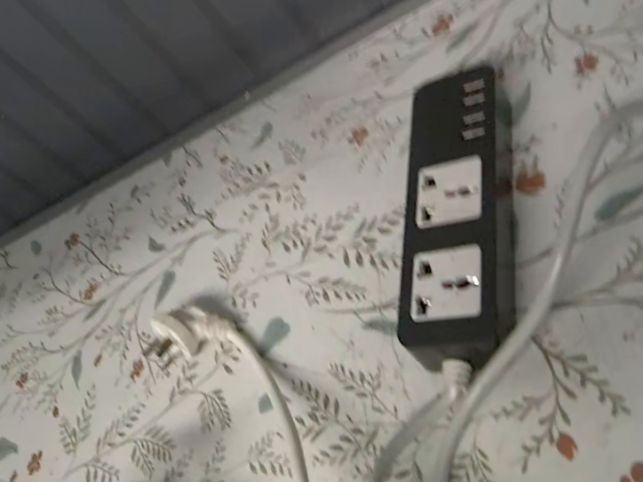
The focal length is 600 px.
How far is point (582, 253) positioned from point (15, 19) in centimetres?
44.3

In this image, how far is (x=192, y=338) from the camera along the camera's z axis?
1.255 ft

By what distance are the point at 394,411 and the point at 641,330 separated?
0.119m

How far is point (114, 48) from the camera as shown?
496 millimetres

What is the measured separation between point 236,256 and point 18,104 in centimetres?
27.2

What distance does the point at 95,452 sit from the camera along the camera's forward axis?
0.407 meters

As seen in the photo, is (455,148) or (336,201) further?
(336,201)

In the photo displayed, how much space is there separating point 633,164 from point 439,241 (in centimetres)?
10.1

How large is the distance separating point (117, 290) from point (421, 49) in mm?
291

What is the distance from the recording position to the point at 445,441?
280 millimetres

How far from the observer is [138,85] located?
1.733ft

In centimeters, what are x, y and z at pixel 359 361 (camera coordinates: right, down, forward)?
(2.0, 6.3, 33.3)

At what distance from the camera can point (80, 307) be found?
495mm

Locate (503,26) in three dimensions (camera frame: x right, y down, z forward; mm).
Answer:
(114, -128, 392)

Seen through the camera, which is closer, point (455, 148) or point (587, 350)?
point (587, 350)

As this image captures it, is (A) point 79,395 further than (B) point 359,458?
Yes

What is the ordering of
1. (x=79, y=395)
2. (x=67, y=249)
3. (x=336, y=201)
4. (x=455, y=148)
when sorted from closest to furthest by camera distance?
(x=455, y=148)
(x=336, y=201)
(x=79, y=395)
(x=67, y=249)

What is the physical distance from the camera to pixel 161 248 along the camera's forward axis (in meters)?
0.474

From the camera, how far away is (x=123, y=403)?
41.5cm

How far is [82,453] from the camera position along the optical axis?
16.22 inches

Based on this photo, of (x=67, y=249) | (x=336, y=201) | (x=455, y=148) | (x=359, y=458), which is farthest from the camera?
(x=67, y=249)

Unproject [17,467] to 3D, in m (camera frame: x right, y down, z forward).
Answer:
(-0.234, 0.162, 0.441)

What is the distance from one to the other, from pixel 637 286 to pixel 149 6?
39.0cm
